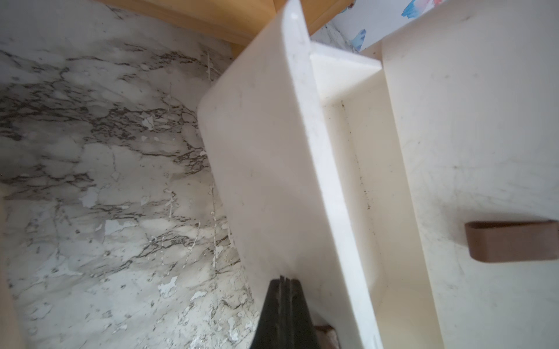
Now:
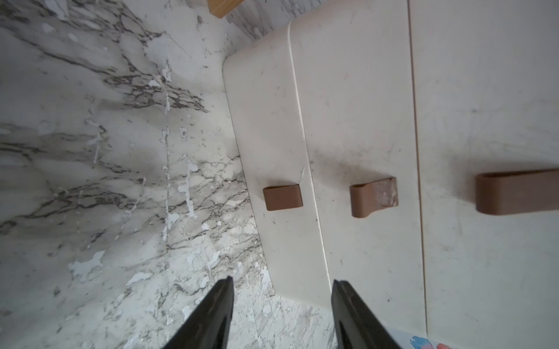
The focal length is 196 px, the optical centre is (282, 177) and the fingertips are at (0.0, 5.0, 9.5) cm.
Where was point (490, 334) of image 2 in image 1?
out of view
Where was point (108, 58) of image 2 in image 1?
[175, 145]
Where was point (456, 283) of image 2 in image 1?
[466, 320]
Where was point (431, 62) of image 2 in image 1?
[410, 128]
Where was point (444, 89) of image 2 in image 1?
[425, 149]
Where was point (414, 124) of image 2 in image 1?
[404, 175]
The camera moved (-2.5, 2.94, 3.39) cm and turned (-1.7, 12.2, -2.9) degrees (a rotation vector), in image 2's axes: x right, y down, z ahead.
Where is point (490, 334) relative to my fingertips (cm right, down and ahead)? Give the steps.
In image 1: out of view, so can't triangulate
Depth by eye ≈ 12.9 cm
Right of the camera ≈ 13.8 cm
Down from the camera ≈ 9.7 cm
Offset = (right, down, depth) − fingertips = (13.8, 9.7, 12.9) − (0.0, 5.0, 9.5) = (13.8, 4.7, 3.4) cm
Would the fingertips close on that exact spot? no
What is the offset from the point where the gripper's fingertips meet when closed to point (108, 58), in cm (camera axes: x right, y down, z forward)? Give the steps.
In image 1: (175, 145)
Lens distortion: small
Corrected for the turn = (175, 145) rotated by (1.7, -12.2, 2.9) degrees = (114, 126)
Shift in y = 126 − 58 = 68 px
Pixels from centre = 126 − 177 = -51 px
Depth = (focal length × move down − pixels from centre × move ahead) / shift = (196 × 2.94 − (-51) × 3.39) / 68 = (576.24 − (-172.89)) / 68 = 749.13 / 68 = 11.0 cm
Right of the camera ≈ -9.8 cm
Down from the camera ≈ -6.3 cm
Offset = (right, down, depth) − fingertips = (-9.8, -6.3, 11.0) − (0.0, 5.0, 9.5) = (-9.8, -11.3, 1.5) cm
Would the fingertips close on that exact spot? no
